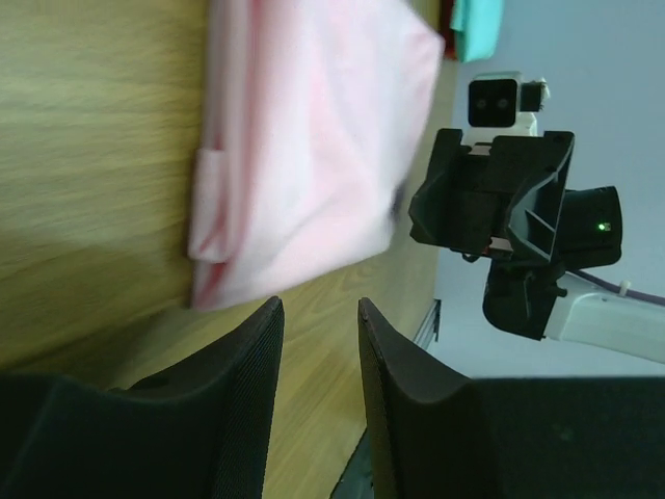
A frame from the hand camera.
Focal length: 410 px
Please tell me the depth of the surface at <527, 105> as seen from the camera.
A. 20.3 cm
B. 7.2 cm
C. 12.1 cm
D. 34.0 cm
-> D
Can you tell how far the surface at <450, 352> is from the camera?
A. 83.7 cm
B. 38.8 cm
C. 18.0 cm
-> A
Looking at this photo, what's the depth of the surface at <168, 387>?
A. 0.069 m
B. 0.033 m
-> A
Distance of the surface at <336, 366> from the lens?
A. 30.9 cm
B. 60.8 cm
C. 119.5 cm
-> A
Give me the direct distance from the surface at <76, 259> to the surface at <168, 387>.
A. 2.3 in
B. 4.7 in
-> A
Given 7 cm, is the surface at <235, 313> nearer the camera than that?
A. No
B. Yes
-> A
